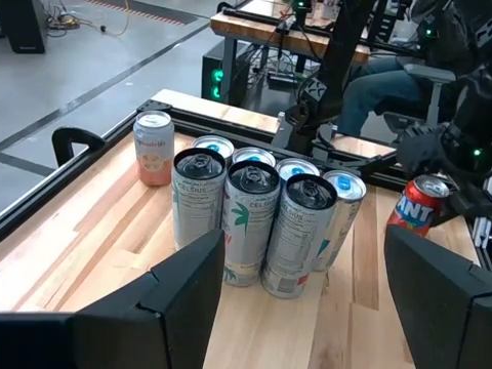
In this image, is the canned beverage at <199, 163> less than 10 cm from the tips of the fingers? (yes/no) No.
